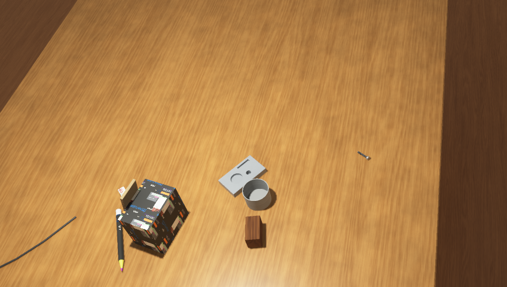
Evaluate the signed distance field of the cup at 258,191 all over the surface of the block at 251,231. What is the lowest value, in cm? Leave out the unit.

2.7

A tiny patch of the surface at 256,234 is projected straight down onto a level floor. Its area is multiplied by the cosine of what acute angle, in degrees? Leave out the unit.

2

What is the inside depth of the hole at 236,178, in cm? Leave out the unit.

0.5

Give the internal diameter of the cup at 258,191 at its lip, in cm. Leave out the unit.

4.8

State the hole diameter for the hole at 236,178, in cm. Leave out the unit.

2.5

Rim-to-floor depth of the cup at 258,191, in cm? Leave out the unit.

3.2

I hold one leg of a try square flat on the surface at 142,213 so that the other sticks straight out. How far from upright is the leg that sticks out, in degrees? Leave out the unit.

0

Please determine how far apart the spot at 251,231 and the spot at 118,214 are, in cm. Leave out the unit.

28.1

